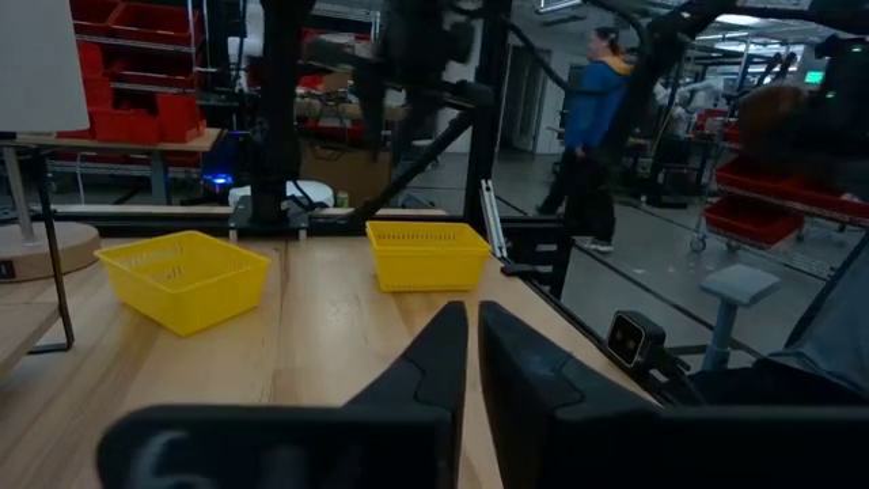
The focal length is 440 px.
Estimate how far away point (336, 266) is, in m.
0.633
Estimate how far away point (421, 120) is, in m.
0.428
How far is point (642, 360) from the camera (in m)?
0.432
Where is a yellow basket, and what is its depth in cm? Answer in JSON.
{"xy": [204, 285], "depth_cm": 42.5}
